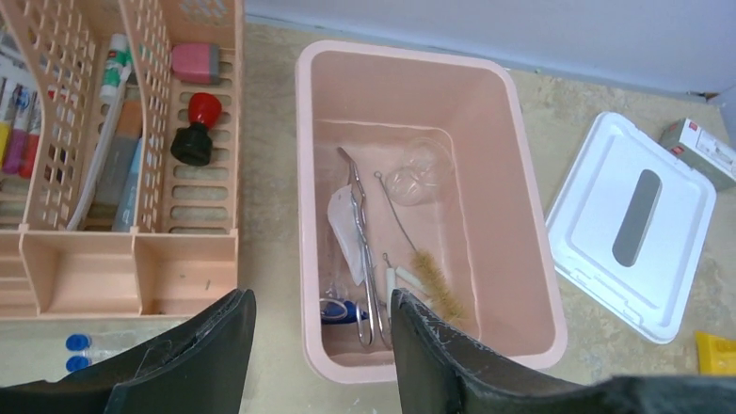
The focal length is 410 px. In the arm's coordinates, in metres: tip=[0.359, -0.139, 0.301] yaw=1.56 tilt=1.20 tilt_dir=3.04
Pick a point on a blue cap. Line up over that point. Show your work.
Blue cap: at (77, 342)
Going straight down, the gripper lands at: (272, 351)
Offset right in the picture ≈ -0.151 m
Offset up in the picture ≈ -0.003 m
Picture right, in the arm's axes = (cos(yaw), sin(yaw)) = (cos(1.56), sin(1.56)) = (0.011, 1.000)
Picture up, in the arm's axes = (-sin(yaw), cos(yaw)) = (-1.000, 0.011)
Move = offset right * picture right + offset up * picture up = -0.151 * (0.011, 1.000) + (-0.003) * (-1.000, 0.011) = (0.001, -0.151) m
New position = tip + move = (0.359, -0.139) + (0.001, -0.151) = (0.360, -0.290) m
Length of the move = sqrt(0.001^2 + (-0.151)^2) = 0.151 m
Lined up to begin with (within 0.02 m)? 0.151 >= 0.02, so no
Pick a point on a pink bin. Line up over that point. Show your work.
Pink bin: at (385, 96)
Going straight down, the gripper lands at: (272, 351)
Offset right in the picture ≈ 0.095 m
Offset up in the picture ≈ 0.251 m
Picture right, in the arm's axes = (cos(yaw), sin(yaw)) = (cos(1.56), sin(1.56)) = (0.011, 1.000)
Picture up, in the arm's axes = (-sin(yaw), cos(yaw)) = (-1.000, 0.011)
Move = offset right * picture right + offset up * picture up = 0.095 * (0.011, 1.000) + 0.251 * (-1.000, 0.011) = (-0.250, 0.098) m
New position = tip + move = (0.359, -0.139) + (-0.250, 0.098) = (0.109, -0.041) m
Length of the move = sqrt((-0.250)^2 + 0.098^2) = 0.269 m
Lined up to begin with (within 0.02 m)? 0.269 >= 0.02, so no
